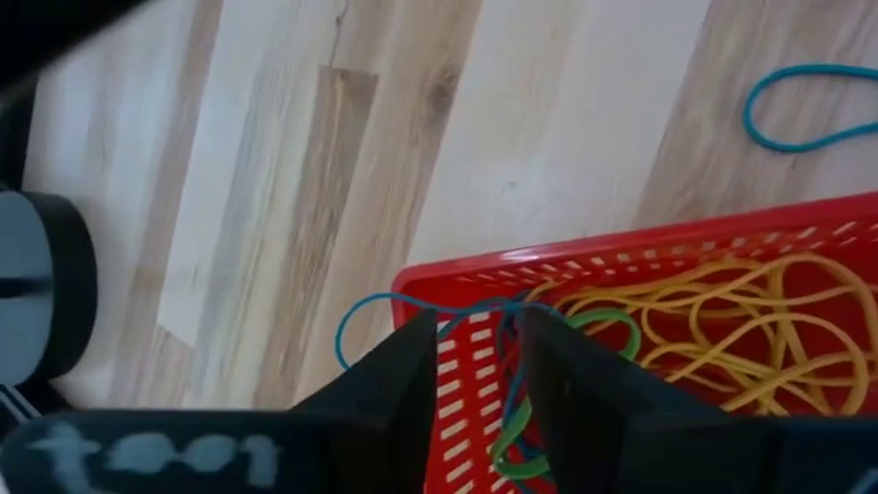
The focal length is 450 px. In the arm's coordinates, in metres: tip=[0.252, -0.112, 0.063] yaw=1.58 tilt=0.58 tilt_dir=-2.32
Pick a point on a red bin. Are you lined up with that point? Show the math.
Red bin: pixel (659, 342)
Spot straight below the gripper: (549, 305)
Offset right in the picture ≈ 0.040 m
Offset up in the picture ≈ -0.010 m
Picture right, in the arm's axes = (cos(yaw), sin(yaw)) = (cos(1.58), sin(1.58)) = (-0.009, 1.000)
Picture up, in the arm's axes = (-sin(yaw), cos(yaw)) = (-1.000, -0.009)
Move = offset right × picture right + offset up × picture up = 0.040 × (-0.009, 1.000) + (-0.010) × (-1.000, -0.009) = (0.010, 0.040) m
Target = tip + move = (0.252, -0.112) + (0.010, 0.040) = (0.262, -0.072) m
Length of the move = √(0.010² + 0.040²) = 0.041 m
Lined up (within 0.02 m)? 0.041 ≥ 0.02, so no
